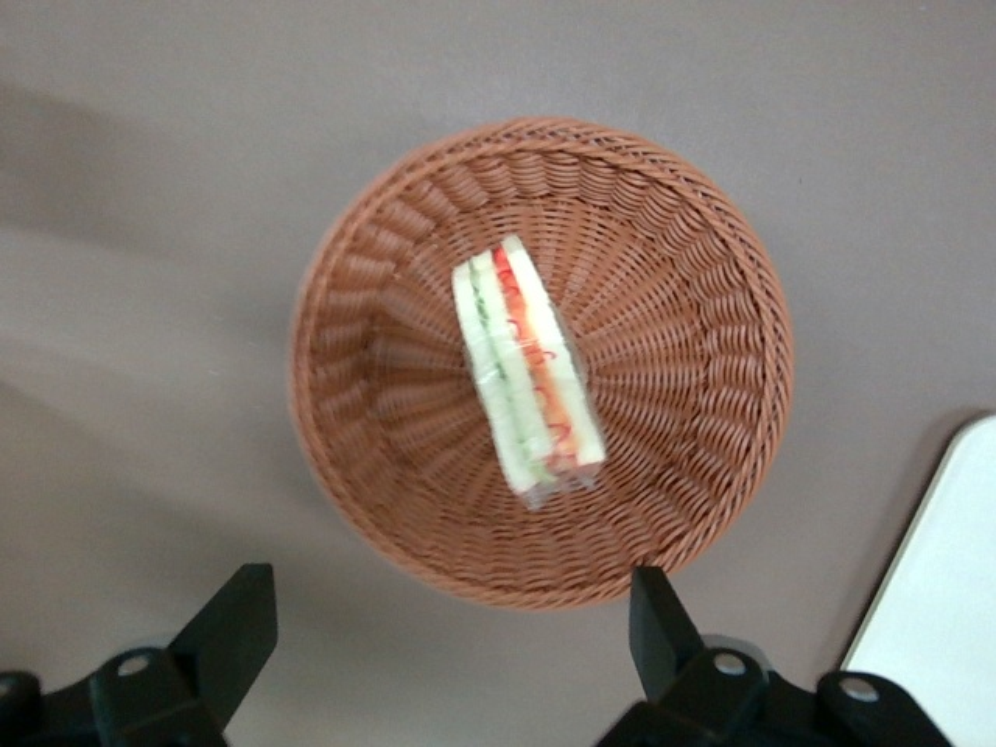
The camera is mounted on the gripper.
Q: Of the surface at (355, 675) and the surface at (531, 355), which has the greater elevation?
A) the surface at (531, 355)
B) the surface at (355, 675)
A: A) the surface at (531, 355)
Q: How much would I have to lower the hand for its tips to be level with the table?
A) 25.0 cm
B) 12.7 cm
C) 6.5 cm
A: A) 25.0 cm
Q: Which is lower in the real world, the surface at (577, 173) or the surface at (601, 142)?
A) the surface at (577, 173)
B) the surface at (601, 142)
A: A) the surface at (577, 173)
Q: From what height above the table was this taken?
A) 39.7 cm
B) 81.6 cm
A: A) 39.7 cm
